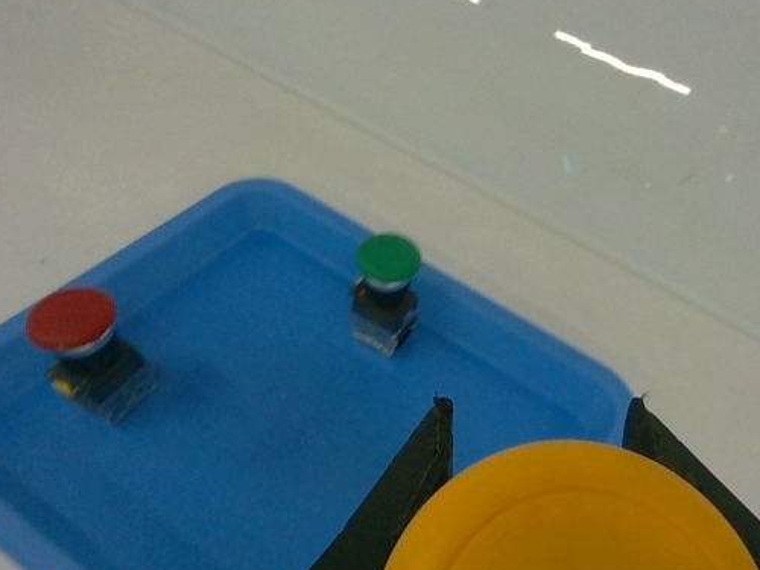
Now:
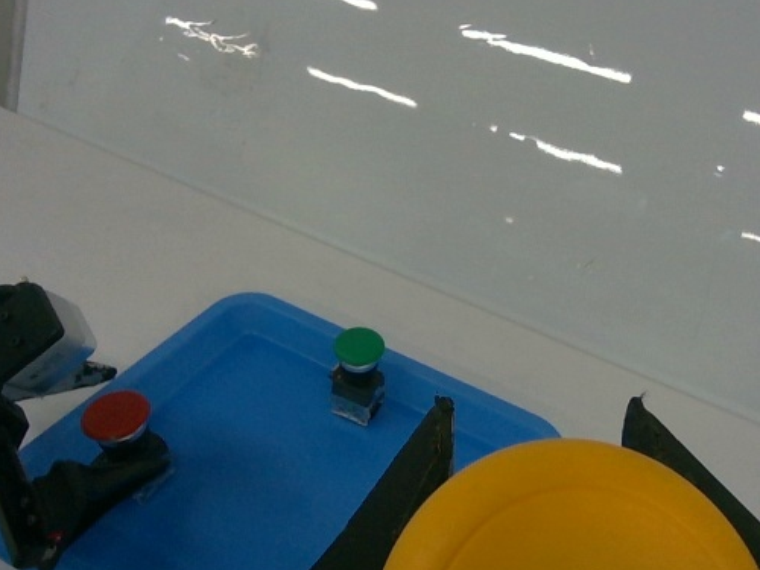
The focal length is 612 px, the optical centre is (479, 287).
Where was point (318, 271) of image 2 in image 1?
[351, 161]
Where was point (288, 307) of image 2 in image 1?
[308, 201]
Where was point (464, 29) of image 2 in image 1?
out of view
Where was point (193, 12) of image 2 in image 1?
out of view
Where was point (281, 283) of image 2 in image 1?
[307, 171]
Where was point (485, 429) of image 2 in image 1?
[536, 373]
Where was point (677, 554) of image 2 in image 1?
on the gripper
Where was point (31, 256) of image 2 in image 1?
[18, 113]
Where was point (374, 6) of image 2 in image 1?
out of view
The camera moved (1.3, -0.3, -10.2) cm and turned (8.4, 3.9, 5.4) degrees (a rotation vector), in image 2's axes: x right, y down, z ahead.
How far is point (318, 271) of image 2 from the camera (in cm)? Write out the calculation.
In image 1: (351, 161)
Lens distortion: small
Without the rotation = (351, 161) rotated by (-8.4, -3.9, -5.4) degrees = (302, 265)
Shift in x = 302 - 318 = -16 px
Pixels from centre = 302 - 479 = -177 px
Depth = (focal length * move right - pixels from centre * move ahead) / shift = (612 * 1.3 - (-177) * (-10.2)) / (-16) = (795.6 - 1805.4) / (-16) = -1009.8 / (-16) = 63.1 cm
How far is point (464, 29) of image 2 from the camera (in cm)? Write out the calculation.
In image 1: out of view, so can't triangulate
Estimated depth: about 59.1 cm
